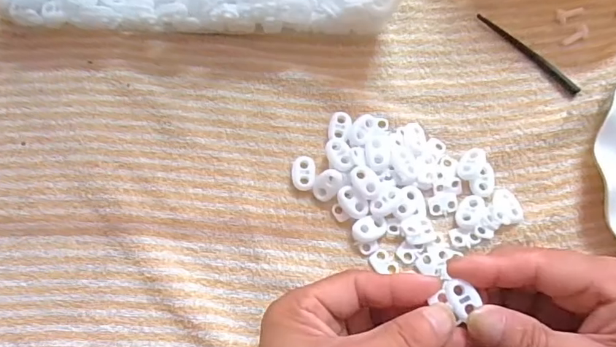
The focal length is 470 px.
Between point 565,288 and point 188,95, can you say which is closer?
point 565,288

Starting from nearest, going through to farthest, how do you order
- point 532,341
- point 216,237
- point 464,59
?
point 532,341, point 216,237, point 464,59

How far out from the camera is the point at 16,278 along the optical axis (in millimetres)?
283

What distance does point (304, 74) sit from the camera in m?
0.321

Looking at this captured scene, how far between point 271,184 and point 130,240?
0.094 m

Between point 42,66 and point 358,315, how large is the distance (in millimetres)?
271

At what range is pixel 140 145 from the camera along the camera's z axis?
0.308 metres

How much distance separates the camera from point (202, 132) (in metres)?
0.310

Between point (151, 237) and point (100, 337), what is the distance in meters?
0.063

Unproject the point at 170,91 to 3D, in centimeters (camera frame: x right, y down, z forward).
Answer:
(-9.4, -5.6, 31.8)

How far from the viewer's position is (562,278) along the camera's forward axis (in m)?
0.220

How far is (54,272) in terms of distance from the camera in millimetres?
284

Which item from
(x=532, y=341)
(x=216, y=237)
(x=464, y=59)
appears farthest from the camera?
(x=464, y=59)

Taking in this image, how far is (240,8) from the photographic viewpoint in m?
0.295

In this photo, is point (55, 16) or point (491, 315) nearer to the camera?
point (491, 315)

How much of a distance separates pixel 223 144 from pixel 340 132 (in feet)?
0.256

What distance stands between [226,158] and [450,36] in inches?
7.10

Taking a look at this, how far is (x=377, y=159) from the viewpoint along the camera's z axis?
0.964 ft

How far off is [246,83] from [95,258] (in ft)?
0.488

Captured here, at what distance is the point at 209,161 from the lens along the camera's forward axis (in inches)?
12.05

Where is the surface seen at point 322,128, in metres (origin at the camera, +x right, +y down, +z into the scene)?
(0.010, -0.030, 0.313)

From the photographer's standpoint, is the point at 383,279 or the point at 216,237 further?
the point at 216,237

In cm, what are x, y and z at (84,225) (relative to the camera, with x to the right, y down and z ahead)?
(-14.0, 3.3, 29.1)
